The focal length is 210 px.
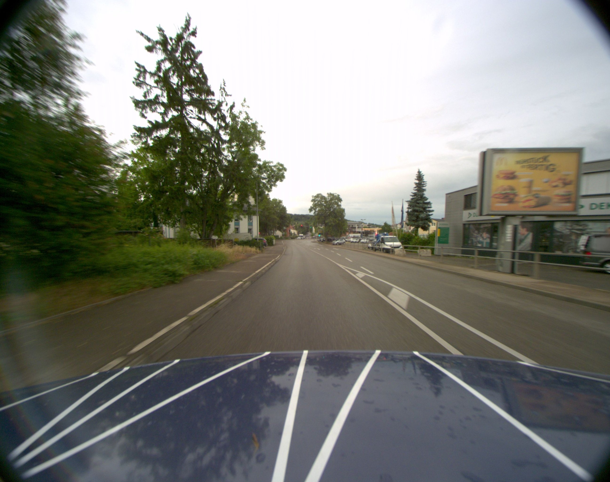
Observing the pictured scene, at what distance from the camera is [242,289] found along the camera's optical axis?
7035mm

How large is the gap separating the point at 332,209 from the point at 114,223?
6296 centimetres

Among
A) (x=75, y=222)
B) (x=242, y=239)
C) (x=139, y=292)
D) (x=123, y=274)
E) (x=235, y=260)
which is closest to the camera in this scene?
(x=75, y=222)

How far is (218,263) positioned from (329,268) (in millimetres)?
5915

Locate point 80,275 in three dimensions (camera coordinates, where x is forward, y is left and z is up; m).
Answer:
(5.63, 5.92, -0.83)

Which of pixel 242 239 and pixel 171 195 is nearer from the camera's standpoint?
pixel 171 195

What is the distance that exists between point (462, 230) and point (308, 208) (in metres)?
47.3

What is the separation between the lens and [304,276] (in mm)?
9724

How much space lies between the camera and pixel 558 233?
1401 cm

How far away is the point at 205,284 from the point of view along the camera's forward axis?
7639 mm

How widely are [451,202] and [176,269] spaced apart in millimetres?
26694

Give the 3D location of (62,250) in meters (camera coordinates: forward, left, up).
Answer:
(4.37, 4.97, -0.14)

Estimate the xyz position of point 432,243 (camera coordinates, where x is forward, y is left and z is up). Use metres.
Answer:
(28.56, -16.78, 0.04)

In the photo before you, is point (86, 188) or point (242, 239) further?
point (242, 239)

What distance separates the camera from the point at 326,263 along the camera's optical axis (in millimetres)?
14554

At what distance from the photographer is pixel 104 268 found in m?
5.94

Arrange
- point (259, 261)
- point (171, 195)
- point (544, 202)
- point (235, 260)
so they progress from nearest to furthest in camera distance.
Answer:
point (544, 202) < point (235, 260) < point (259, 261) < point (171, 195)

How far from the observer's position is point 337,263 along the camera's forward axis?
47.0 ft

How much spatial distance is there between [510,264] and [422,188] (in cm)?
2513

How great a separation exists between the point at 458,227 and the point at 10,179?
2831 cm

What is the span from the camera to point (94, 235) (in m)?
5.33

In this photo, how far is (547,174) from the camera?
29.5ft

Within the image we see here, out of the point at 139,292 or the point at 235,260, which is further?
the point at 235,260
